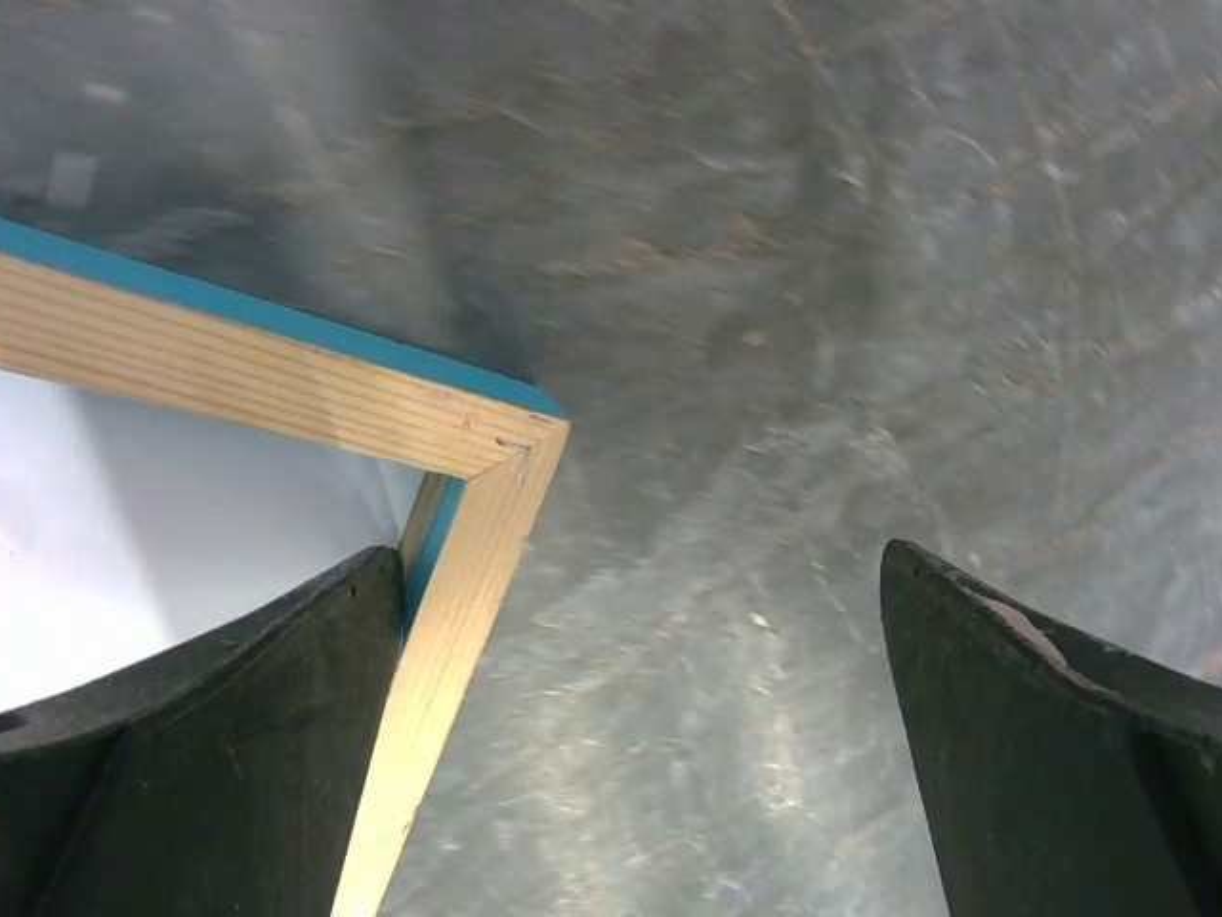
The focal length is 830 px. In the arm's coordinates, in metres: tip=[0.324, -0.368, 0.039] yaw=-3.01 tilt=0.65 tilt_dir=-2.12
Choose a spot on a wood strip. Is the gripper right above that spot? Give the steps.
Wood strip: pixel (503, 495)
Going straight down, the gripper lands at: (580, 504)
Error right in the picture ≈ -0.020 m
Error up in the picture ≈ 0.013 m
Picture right, in the arm's axes = (cos(yaw), sin(yaw)) = (cos(-3.01), sin(-3.01)) = (-0.991, -0.131)
Picture up, in the arm's axes = (-sin(yaw), cos(yaw)) = (0.131, -0.991)
Move = error right × picture right + error up × picture up = -0.020 × (-0.991, -0.131) + 0.013 × (0.131, -0.991) = (0.022, -0.010) m
Target = tip + move = (0.324, -0.368) + (0.022, -0.010) = (0.346, -0.378) m
Length of the move = √(0.022² + (-0.010)²) = 0.024 m
Lined up (within 0.02 m)? 0.024 ≥ 0.02, so no
